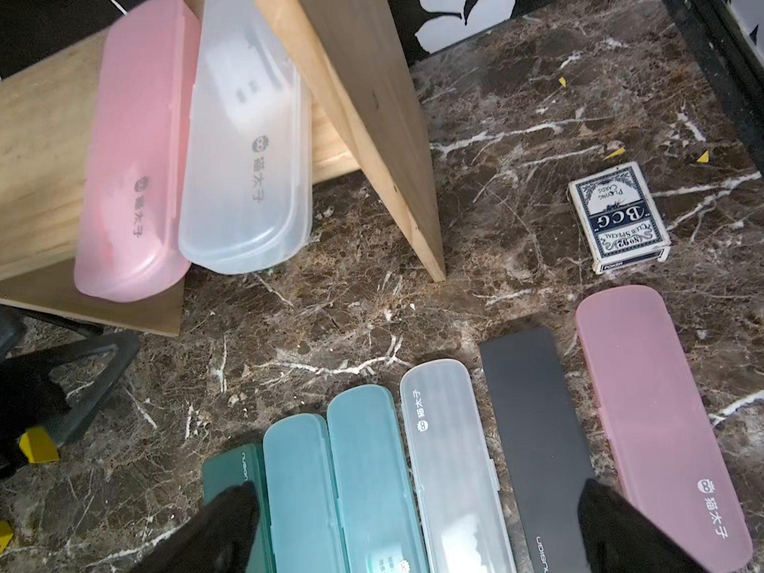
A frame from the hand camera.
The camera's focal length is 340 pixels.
<question>What depth does the camera see the playing-card box at <623, 225> at, in centimeters? Answer in JSON.</question>
<answer>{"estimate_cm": 32.9}</answer>
<question>How far off is the black case at <539, 429> from the hand's fingertips, in centimeters? Answer in JSON.</question>
<answer>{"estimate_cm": 24.5}</answer>
<question>How far are you from the light blue case at <376, 501>? Measure from the fingertips. Use centimeters. Answer in JSON.</question>
<answer>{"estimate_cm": 27.9}</answer>
<question>camera to the pink case at <669, 462> distance pls
Use centimeters. Answer in JSON.</question>
<answer>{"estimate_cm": 27.8}</answer>
<question>how far is the playing-card box at <623, 225> off the gripper centerline, left or right, in centimeters? Answer in JSON. Use signs: + is right.</question>
<answer>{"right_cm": 20.3}</answer>
<question>In the gripper's own coordinates, how far up or down is the playing-card box at <623, 225> from its approach axis, in centimeters? Answer in JSON. Use signs: + is down.</question>
<answer>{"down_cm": -0.8}</answer>
